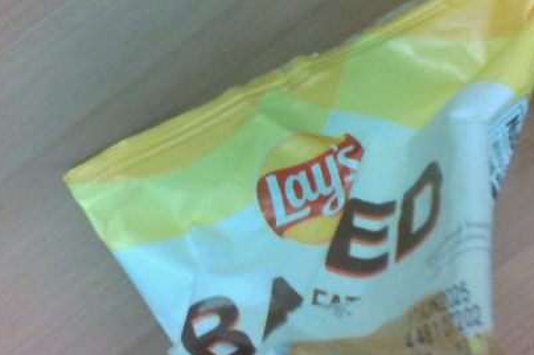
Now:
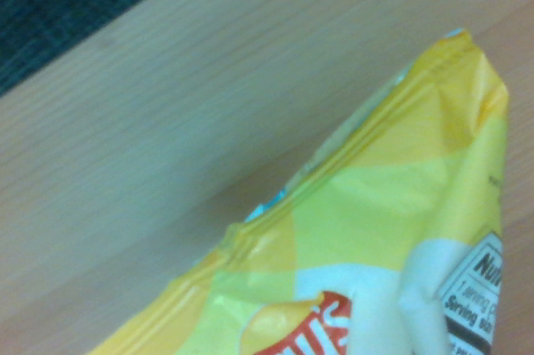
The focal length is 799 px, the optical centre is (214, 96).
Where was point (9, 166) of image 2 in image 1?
out of view
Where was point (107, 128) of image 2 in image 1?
out of view
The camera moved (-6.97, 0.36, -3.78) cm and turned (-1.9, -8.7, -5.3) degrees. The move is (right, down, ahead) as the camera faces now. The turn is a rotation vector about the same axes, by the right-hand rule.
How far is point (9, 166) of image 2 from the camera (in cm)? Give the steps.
Same point in image 1: out of view, so can't triangulate
Estimated depth ~ 27.6 cm
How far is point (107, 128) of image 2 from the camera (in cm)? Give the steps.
Same point in image 1: out of view, so can't triangulate
Estimated depth ~ 26.9 cm
